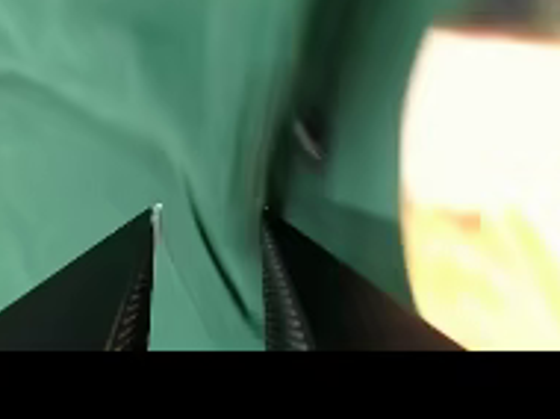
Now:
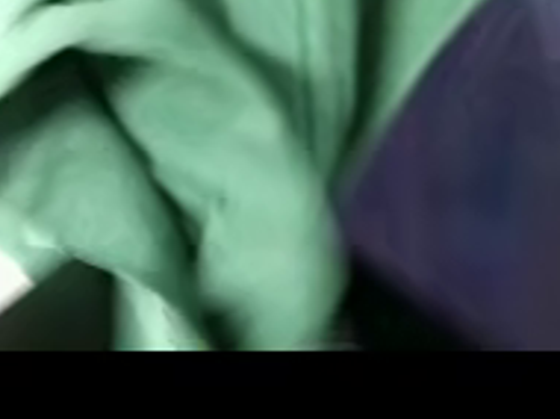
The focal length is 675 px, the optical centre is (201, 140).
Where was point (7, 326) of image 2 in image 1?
on the gripper
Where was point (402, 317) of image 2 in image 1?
on the gripper
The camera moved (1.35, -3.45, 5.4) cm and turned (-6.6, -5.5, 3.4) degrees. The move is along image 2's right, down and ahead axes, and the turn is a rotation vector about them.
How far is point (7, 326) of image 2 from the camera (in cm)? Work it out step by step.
Same point in image 1: it moves with the camera, so can't triangulate
Depth: about 10.7 cm
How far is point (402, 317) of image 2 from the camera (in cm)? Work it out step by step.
Same point in image 1: it moves with the camera, so can't triangulate
Depth: about 11.0 cm
